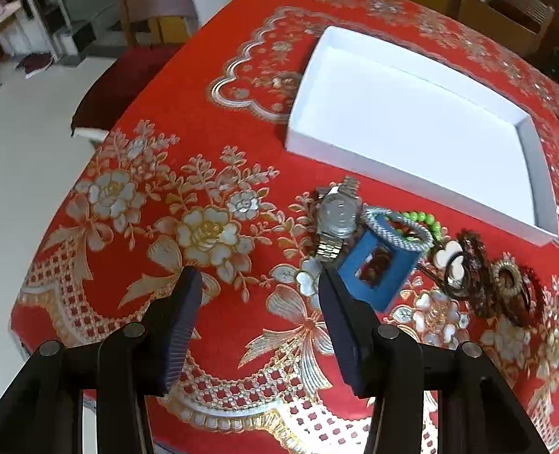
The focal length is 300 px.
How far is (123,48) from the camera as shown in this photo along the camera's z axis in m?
1.47

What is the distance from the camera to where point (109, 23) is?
1555mm

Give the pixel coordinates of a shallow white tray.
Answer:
(543,174)

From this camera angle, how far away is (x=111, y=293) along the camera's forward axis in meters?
0.21

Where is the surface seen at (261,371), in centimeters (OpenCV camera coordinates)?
(-1.2, 10.5, 19.7)

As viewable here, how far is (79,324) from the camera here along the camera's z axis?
19.3 cm

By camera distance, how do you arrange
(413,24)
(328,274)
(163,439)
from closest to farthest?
(328,274) → (163,439) → (413,24)

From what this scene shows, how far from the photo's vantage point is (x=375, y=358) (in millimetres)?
74

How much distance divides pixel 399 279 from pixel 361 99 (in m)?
0.21

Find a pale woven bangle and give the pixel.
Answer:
[397,229]

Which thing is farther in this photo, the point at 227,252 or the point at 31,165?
the point at 31,165

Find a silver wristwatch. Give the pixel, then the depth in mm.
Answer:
(337, 215), 226 mm

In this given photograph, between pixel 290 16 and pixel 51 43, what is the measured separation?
2044 mm

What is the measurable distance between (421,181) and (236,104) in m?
0.20

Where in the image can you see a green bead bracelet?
(423, 220)

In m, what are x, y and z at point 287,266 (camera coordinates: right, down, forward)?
(0.006, 0.031, 0.230)

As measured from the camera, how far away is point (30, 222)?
3.148 feet

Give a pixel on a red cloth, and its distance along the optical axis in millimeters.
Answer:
(253, 122), 284 millimeters

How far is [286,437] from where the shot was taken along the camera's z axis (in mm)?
178

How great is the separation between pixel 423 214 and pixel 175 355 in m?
0.24

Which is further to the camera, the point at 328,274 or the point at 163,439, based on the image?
the point at 163,439

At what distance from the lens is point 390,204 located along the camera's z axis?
25.9cm
